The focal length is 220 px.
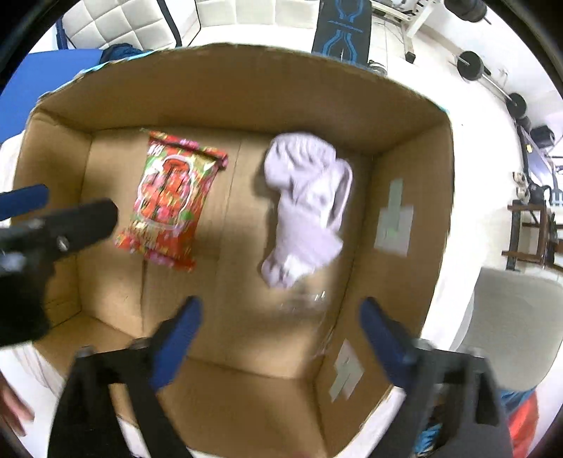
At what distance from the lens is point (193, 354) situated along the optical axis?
196 mm

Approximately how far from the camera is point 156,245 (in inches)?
6.32

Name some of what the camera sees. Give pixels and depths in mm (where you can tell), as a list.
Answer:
- crumpled lilac cloth [310, 204]: 139 mm
- grey cushion [507, 317]
- red flowered snack packet [169, 197]: 158 mm
- open cardboard box [415, 169]: 108 mm

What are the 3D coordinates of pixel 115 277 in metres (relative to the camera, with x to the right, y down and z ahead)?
(-0.183, 0.043, 0.189)

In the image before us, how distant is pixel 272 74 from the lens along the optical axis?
9.0 centimetres

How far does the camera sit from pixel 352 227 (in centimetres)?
18.1

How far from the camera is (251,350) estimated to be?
7.78 inches

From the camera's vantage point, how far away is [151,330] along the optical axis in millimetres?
195

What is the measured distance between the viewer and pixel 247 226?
0.18m

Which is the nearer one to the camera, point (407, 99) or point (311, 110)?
point (407, 99)

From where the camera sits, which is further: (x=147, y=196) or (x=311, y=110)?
(x=147, y=196)

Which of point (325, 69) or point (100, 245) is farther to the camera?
point (100, 245)

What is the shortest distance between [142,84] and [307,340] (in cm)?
25.8

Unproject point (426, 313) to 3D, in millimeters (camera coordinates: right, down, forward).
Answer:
(70, 35, 82)

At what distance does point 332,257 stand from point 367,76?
11.7 centimetres

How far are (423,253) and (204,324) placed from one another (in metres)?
0.20

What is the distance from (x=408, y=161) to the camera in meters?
0.12

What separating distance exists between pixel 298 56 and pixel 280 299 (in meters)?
0.18
